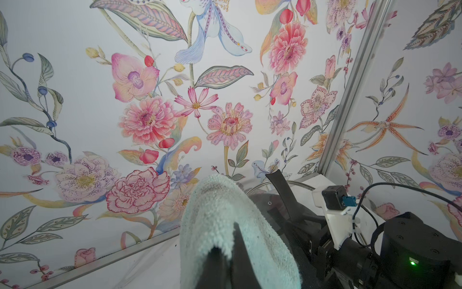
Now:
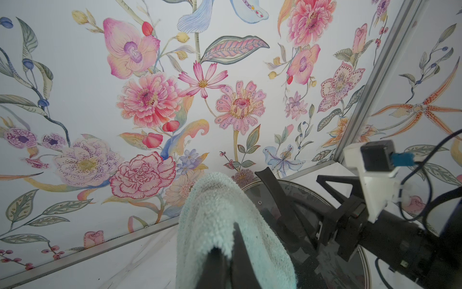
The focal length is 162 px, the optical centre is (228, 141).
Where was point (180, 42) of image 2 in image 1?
[177, 71]
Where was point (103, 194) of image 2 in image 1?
[98, 210]
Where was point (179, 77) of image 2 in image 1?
[175, 100]
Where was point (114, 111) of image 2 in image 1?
[115, 131]
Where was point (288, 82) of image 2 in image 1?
[271, 103]
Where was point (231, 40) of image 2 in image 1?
[220, 69]
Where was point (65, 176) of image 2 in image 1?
[63, 192]
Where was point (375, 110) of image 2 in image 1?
[349, 127]
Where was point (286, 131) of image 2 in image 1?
[273, 146]
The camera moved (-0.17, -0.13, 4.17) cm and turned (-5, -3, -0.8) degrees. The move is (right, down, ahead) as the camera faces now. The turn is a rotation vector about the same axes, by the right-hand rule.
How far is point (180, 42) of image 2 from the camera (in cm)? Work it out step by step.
Same point in image 1: (177, 71)
Lens distortion: small, but non-square pixels can throw off triangulation
Estimated depth ~ 30.0 cm
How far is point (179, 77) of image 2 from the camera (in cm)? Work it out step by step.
Same point in image 1: (175, 100)
Lens distortion: small, but non-square pixels can throw off triangulation
Estimated depth ~ 33.0 cm
